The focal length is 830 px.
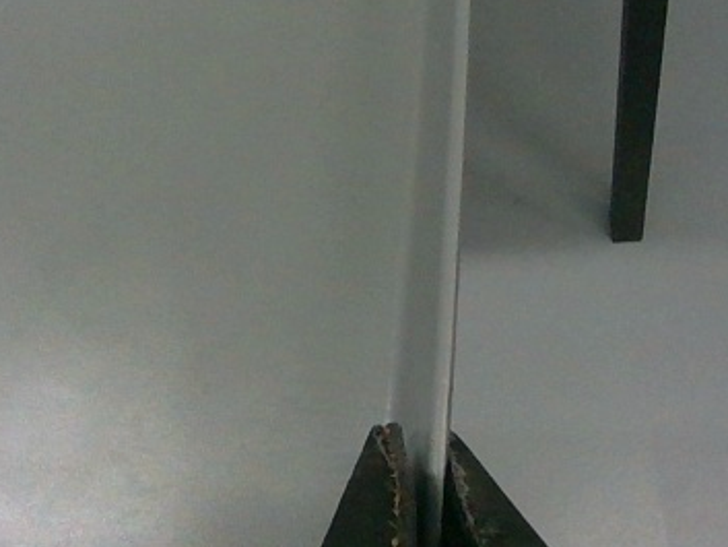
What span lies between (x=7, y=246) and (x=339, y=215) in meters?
0.055

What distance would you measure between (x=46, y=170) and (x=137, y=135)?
17 millimetres

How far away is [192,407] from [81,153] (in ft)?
0.175

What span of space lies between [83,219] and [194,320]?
0.029 meters

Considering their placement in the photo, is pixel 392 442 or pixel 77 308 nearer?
pixel 392 442

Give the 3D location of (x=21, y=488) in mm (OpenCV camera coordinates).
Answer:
(-48, 30, 114)

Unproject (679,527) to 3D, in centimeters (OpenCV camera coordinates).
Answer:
(32.8, 26.5, 87.2)

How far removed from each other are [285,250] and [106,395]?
34 mm

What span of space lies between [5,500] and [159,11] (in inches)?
3.61

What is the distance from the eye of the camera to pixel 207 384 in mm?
116

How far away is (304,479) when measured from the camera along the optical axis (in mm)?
106

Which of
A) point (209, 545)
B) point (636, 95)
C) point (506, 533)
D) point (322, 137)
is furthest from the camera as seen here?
point (636, 95)

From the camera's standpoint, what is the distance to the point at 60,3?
0.158m

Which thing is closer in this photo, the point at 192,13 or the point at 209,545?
the point at 209,545

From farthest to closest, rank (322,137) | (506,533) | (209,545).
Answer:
(322,137), (209,545), (506,533)

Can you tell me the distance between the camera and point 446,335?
96mm

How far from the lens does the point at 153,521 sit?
0.355ft

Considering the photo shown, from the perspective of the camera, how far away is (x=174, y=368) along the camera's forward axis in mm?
118

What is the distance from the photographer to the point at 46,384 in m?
0.120

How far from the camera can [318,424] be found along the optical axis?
11.0cm

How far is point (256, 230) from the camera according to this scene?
0.127 m

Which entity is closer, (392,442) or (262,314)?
(392,442)

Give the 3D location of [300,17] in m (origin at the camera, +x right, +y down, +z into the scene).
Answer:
(-0.012, -0.046, 0.146)
